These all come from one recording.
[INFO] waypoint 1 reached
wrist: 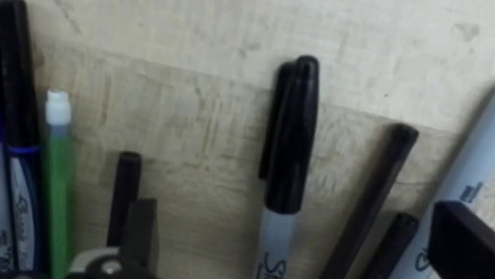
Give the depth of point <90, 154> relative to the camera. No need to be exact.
17 cm

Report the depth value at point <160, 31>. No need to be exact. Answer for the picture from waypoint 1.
16 cm

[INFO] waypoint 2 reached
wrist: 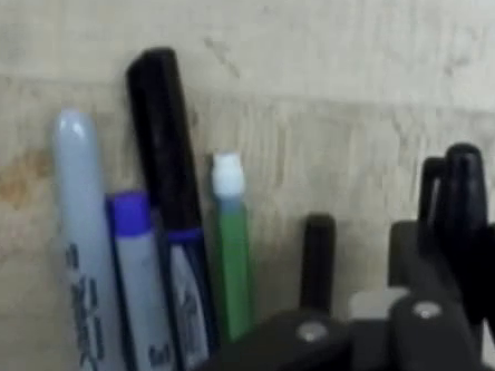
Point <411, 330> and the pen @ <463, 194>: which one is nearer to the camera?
point <411, 330>

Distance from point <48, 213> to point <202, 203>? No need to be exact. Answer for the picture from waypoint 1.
5 cm

